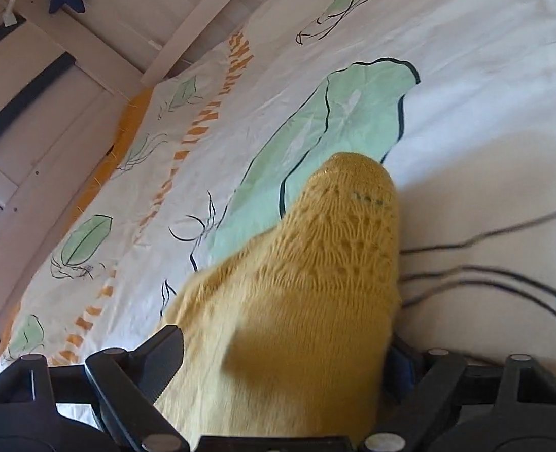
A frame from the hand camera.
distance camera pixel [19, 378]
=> 71 millimetres
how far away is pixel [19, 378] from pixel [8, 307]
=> 1015 millimetres
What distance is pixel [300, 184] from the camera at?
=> 266 millimetres
